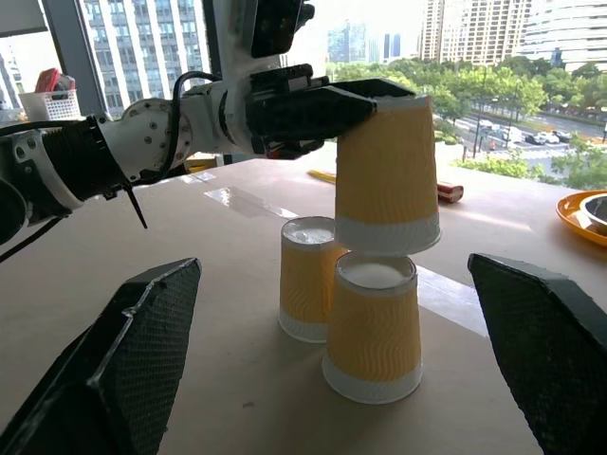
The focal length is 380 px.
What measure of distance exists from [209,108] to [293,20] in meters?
0.091

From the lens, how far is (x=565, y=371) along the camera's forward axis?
0.214ft

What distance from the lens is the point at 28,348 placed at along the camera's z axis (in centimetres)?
31.7

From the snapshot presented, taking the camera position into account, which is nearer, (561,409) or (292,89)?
(561,409)

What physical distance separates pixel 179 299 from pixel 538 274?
0.078m

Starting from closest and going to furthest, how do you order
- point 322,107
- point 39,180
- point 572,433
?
point 572,433 < point 322,107 < point 39,180

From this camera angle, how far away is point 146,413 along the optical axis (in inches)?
2.70

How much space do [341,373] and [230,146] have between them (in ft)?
0.630

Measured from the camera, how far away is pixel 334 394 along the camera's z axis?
10.11 inches

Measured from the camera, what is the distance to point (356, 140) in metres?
0.212

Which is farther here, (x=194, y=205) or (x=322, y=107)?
(x=194, y=205)

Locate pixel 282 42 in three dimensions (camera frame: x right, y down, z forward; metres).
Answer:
(-0.011, -0.127, 0.254)

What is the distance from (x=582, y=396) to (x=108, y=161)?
0.308 meters

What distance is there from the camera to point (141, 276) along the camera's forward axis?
0.264ft

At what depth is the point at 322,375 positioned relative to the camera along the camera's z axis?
273 mm

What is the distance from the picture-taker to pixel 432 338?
11.62 inches

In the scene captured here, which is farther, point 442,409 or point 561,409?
point 442,409

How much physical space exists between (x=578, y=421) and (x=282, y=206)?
0.527 meters

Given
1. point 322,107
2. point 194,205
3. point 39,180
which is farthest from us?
point 194,205

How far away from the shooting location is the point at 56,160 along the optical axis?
0.901ft

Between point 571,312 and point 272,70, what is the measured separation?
0.743 ft

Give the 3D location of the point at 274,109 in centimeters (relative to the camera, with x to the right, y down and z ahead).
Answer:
(-1.4, -7.1, 22.1)

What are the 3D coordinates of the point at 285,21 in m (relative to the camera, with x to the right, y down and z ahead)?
(-0.009, -0.140, 0.250)
